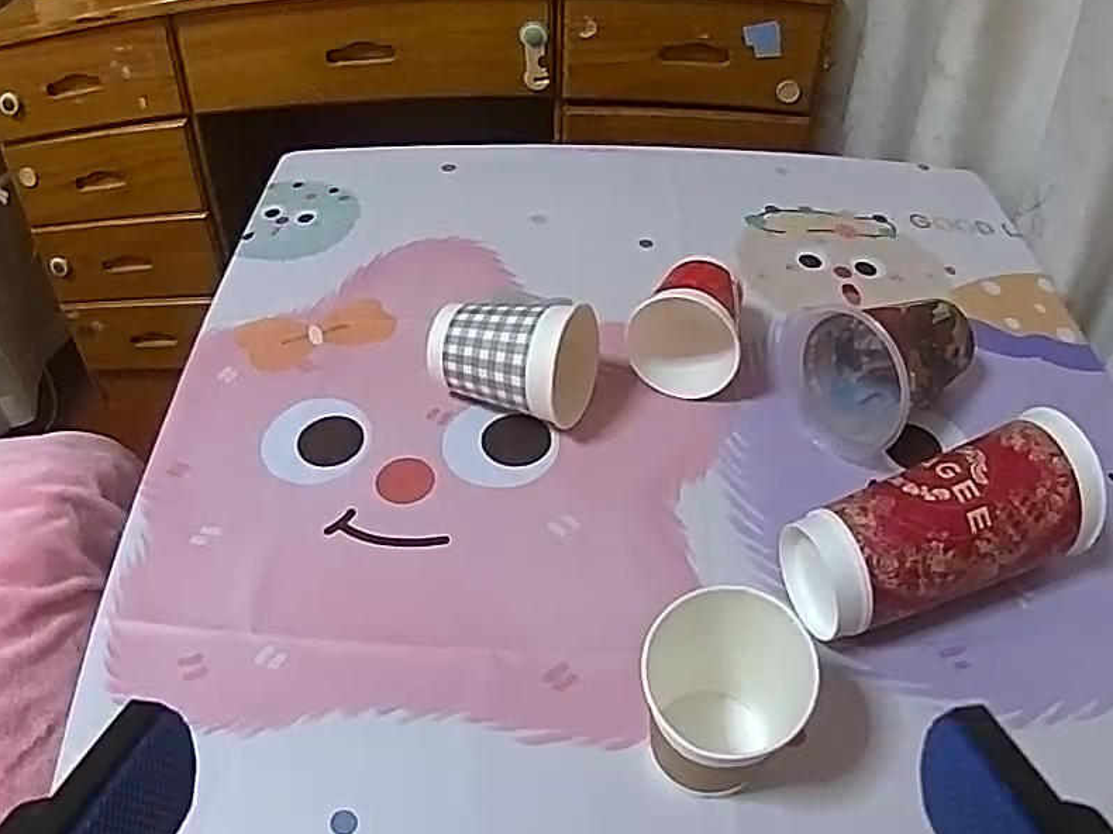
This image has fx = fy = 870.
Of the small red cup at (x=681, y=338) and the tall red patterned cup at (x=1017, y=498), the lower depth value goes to the tall red patterned cup.
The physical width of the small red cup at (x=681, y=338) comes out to 75mm.
